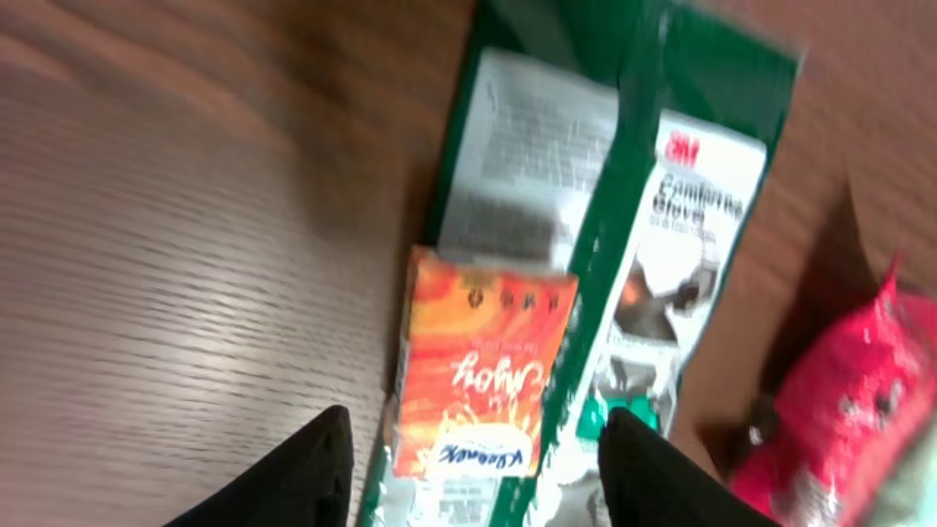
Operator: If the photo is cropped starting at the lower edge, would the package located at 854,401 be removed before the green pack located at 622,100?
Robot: yes
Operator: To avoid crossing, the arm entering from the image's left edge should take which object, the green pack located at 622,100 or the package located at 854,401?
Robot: the green pack
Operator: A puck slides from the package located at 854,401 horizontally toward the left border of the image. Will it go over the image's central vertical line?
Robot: yes
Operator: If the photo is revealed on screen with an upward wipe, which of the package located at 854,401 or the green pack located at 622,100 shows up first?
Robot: the package
